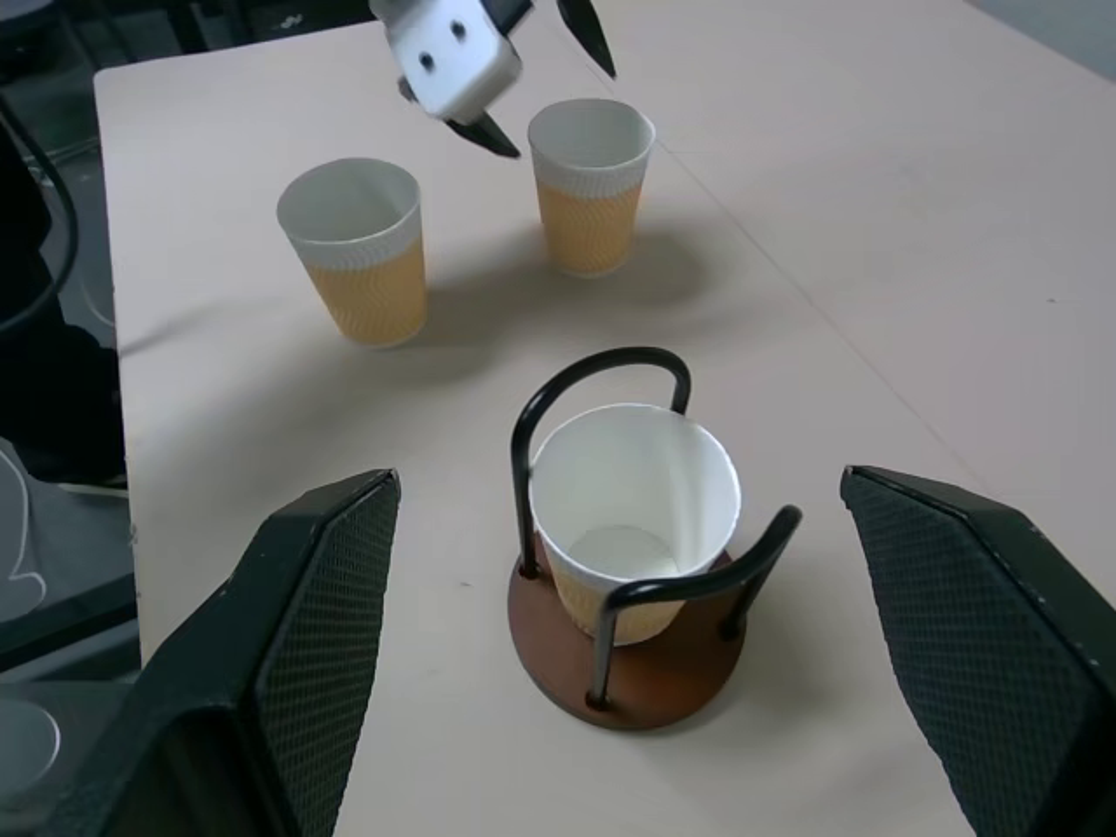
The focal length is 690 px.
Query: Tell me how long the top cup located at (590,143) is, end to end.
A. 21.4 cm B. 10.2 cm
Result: B. 10.2 cm
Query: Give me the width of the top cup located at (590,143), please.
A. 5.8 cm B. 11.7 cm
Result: A. 5.8 cm
